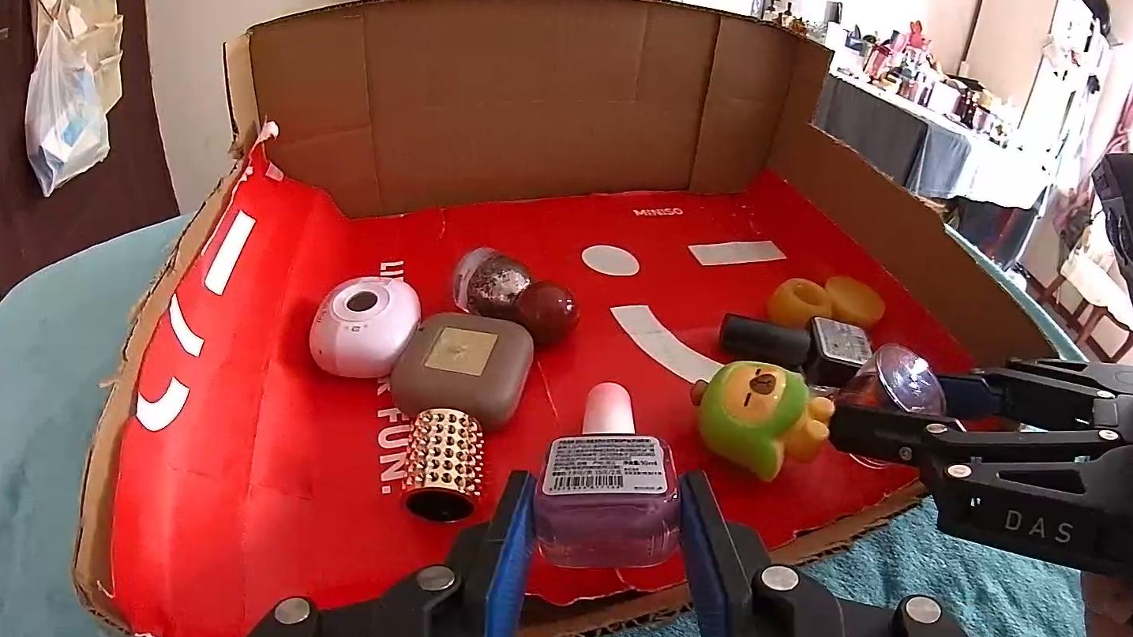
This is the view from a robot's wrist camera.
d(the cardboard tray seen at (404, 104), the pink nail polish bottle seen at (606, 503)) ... 249 mm
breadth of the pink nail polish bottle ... 31 mm
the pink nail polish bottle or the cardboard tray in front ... the pink nail polish bottle
